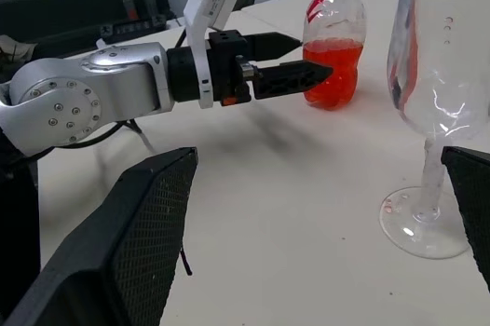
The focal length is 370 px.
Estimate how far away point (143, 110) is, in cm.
31.2
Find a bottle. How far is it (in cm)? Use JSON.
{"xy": [335, 16], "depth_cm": 35.2}
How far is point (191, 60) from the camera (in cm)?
30.9
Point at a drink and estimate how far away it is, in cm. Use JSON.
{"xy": [339, 53], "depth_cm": 36.9}
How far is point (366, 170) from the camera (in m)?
0.324
